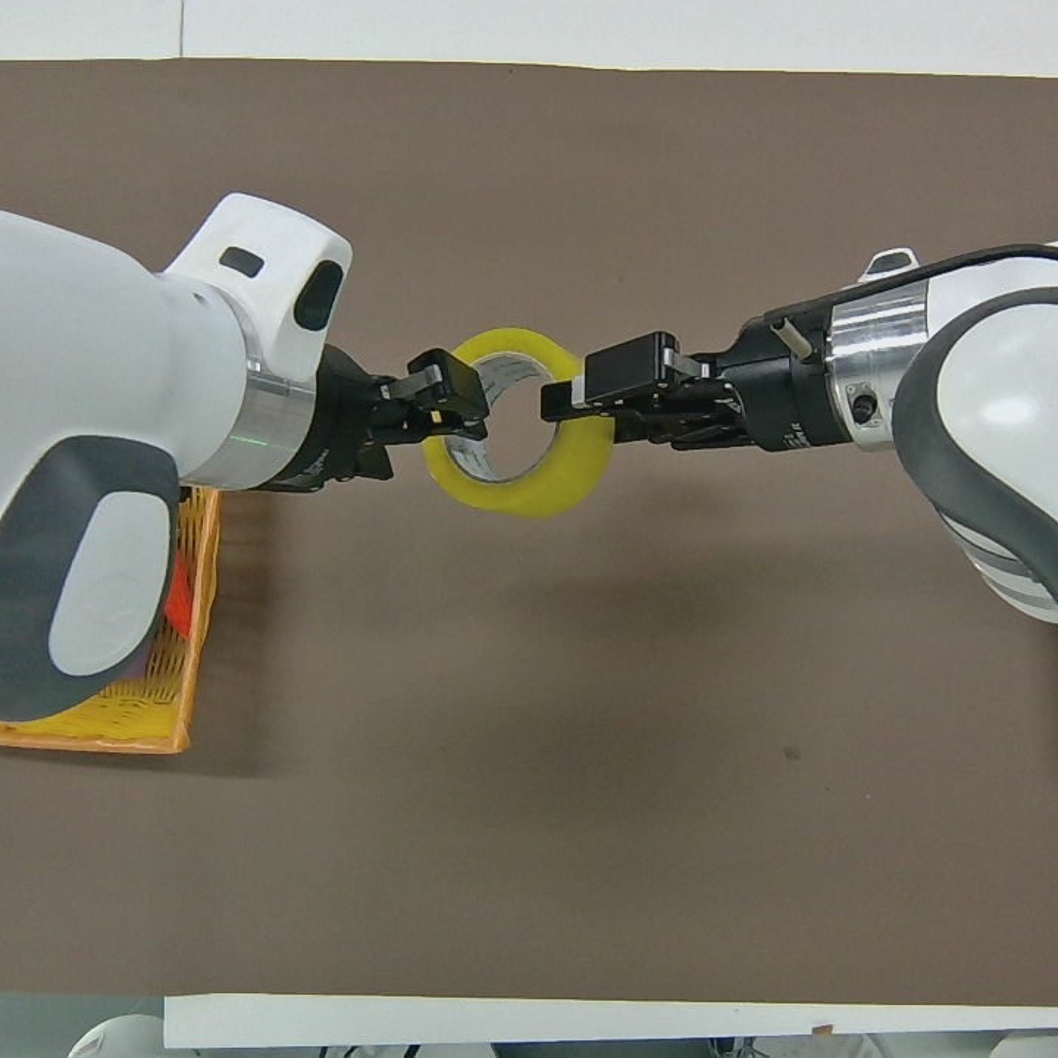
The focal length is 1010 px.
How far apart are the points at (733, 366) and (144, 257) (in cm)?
60.4
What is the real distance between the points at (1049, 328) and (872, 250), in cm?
55.9
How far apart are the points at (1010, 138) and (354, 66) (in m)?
0.579
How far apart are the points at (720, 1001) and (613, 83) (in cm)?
78.4
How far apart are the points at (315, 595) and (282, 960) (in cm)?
29.6
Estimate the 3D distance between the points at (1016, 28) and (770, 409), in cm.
60.3
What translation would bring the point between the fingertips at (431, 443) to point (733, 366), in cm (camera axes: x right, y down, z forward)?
17.7, -3.1, -10.7
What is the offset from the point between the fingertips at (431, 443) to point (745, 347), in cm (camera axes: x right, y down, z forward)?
18.3, -4.0, -10.7
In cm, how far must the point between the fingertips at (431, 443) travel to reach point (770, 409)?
22.5
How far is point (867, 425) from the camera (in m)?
0.500
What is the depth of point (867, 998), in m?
0.818
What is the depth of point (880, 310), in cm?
48.4
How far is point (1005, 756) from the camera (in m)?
0.842
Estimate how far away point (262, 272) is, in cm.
42.9
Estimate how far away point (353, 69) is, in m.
0.884
